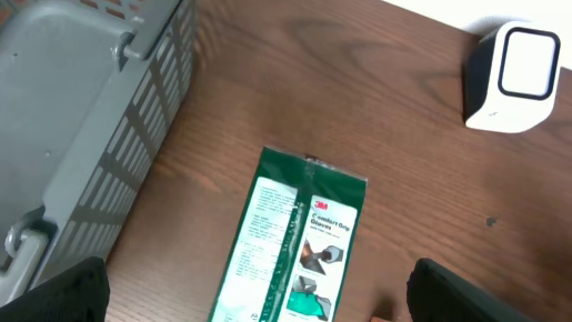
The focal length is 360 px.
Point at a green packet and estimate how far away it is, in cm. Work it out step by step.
Location: (277, 301)
Endpoints: (233, 246), (343, 281)
Size in pixels = √((343 − 233)² + (281 − 246)²) = 115 px
Actual size ≈ 13.5 cm
Distance from the camera = focal length × actual size / size in pixels = 360 × 13.5 / 115 = 42.3 cm
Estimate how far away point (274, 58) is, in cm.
49.5
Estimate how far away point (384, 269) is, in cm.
43.6
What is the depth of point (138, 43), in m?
0.19
